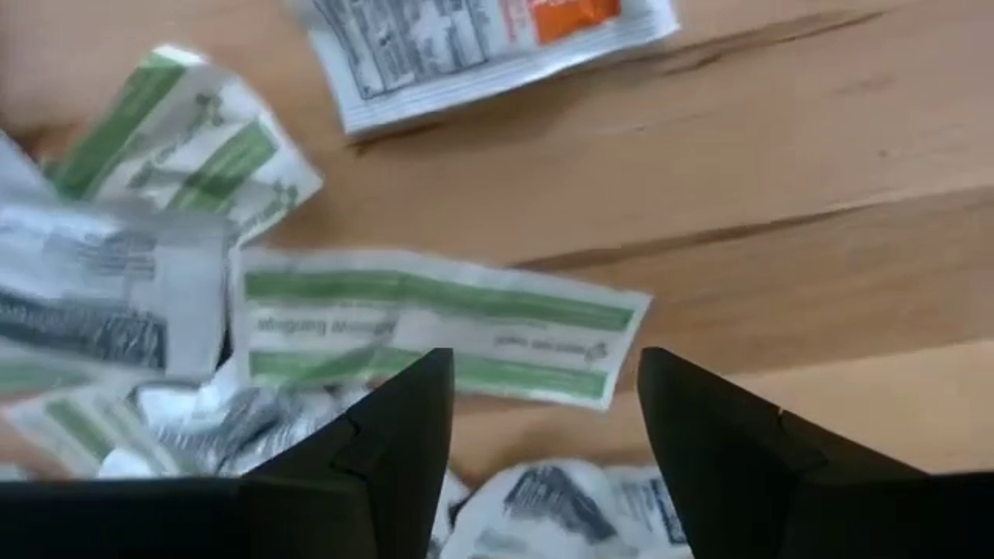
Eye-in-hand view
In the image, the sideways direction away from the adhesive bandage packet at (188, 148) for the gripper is right.
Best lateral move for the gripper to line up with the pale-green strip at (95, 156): left.
